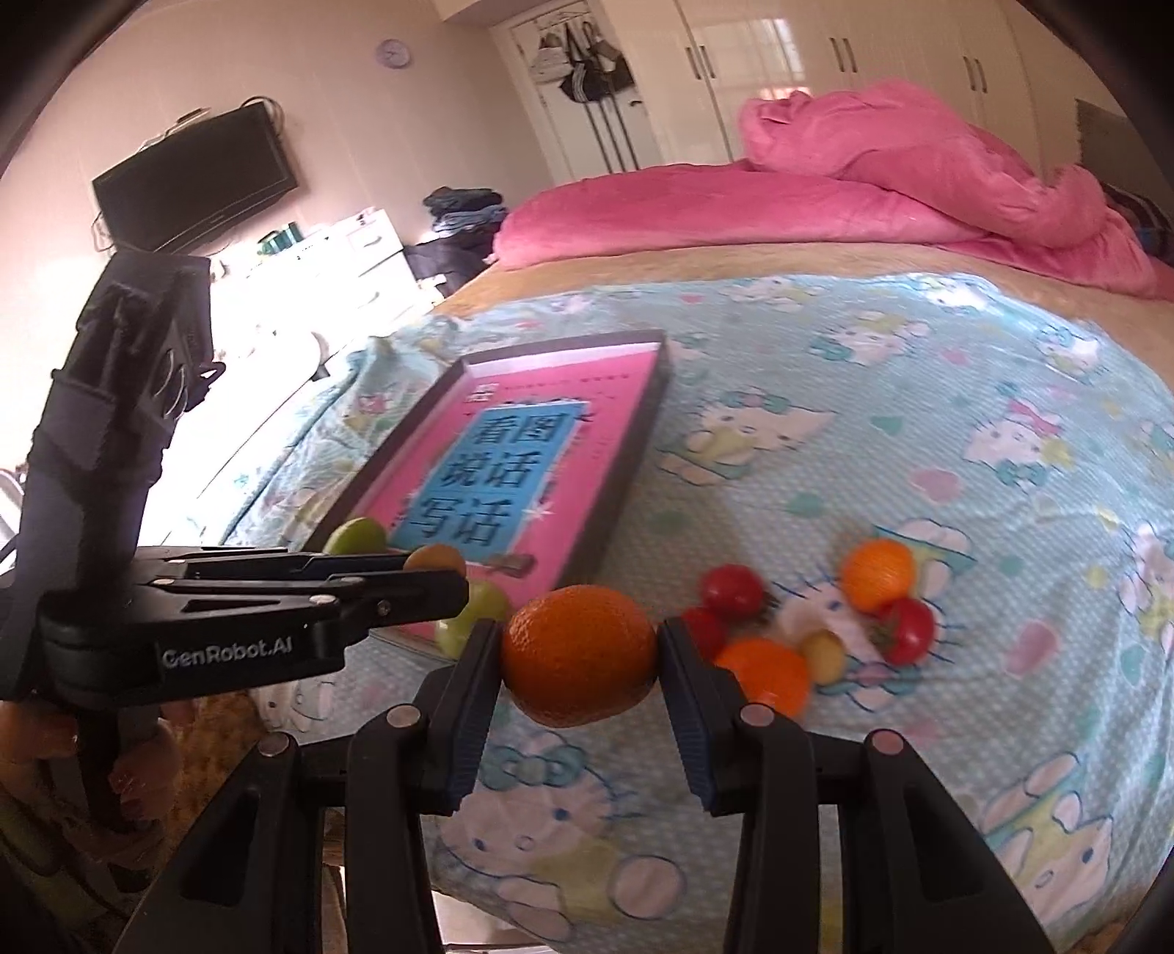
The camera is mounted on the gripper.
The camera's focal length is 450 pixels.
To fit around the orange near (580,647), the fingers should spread 4 centimetres.
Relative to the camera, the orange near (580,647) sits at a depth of 10 centimetres.
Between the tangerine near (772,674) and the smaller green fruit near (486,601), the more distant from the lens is the smaller green fruit.
